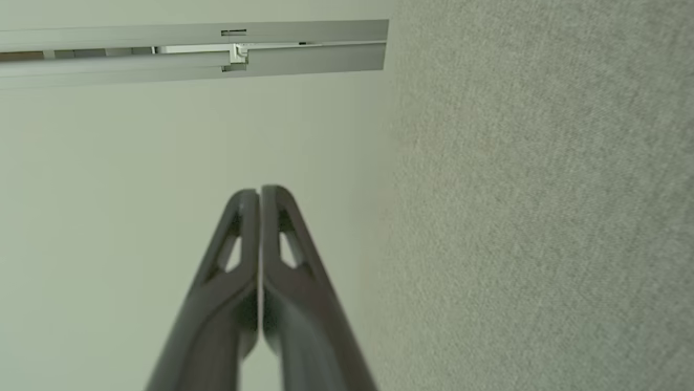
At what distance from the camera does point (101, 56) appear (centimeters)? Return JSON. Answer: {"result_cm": 67.0}
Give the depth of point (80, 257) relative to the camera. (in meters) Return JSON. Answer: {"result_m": 0.854}
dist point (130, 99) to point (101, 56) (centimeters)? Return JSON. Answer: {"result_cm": 7.4}
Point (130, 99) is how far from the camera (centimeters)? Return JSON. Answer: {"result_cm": 71.0}
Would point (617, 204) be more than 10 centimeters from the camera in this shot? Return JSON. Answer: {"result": true}
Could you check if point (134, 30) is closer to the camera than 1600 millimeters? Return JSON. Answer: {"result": true}
